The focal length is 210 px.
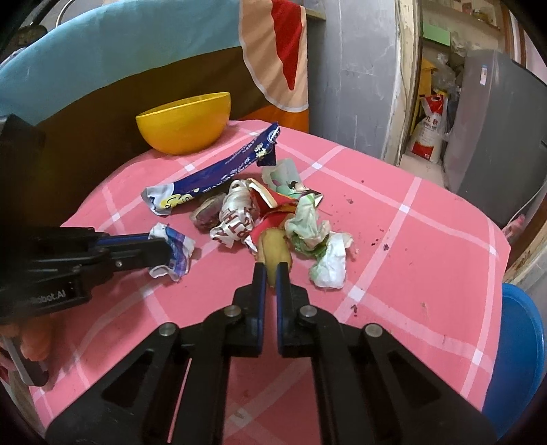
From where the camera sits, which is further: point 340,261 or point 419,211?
point 419,211

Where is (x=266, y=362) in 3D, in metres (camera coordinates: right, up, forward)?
(-0.002, -0.077, 0.093)

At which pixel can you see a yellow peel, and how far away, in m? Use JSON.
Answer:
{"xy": [274, 246], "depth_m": 0.123}

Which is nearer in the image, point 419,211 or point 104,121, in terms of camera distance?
point 419,211

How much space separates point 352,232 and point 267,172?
85mm

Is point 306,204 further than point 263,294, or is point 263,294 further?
point 306,204

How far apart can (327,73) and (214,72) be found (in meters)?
0.371

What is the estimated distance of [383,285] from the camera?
120 mm

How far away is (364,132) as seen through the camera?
0.546 metres

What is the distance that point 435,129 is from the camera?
94.6cm

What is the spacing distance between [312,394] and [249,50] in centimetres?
45.6

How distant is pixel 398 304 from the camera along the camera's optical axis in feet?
0.352

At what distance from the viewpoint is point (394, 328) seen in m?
0.097

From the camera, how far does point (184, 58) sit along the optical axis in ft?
0.752

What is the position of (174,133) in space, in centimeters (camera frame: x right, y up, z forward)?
(-11.1, 10.0, 21.5)

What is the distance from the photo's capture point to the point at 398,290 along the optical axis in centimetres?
11.4

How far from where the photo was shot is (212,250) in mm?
152

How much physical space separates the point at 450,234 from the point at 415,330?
0.324 feet
